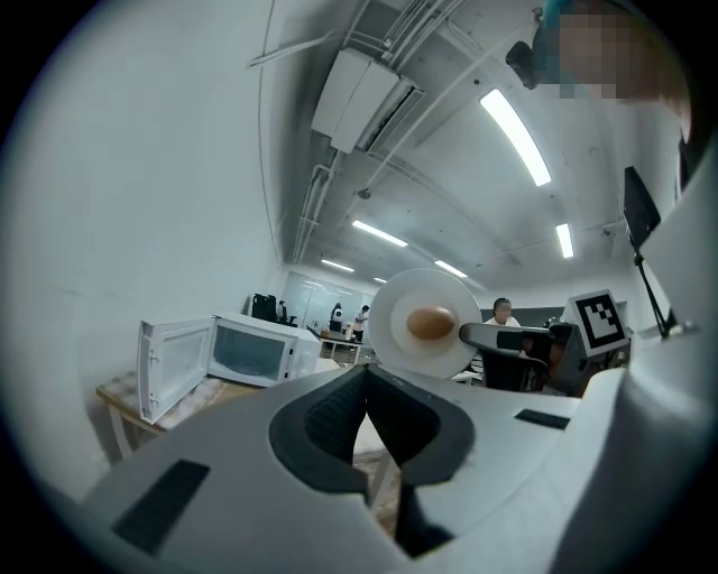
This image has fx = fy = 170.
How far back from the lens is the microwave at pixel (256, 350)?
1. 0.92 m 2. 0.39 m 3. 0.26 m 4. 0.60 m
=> 4
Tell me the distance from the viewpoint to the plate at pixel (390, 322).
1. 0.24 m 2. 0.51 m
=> 1
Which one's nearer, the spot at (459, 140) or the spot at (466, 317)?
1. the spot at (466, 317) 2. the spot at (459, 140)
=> 1
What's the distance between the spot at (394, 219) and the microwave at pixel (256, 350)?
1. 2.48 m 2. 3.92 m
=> 2
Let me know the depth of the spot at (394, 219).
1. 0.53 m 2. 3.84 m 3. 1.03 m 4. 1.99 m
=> 2
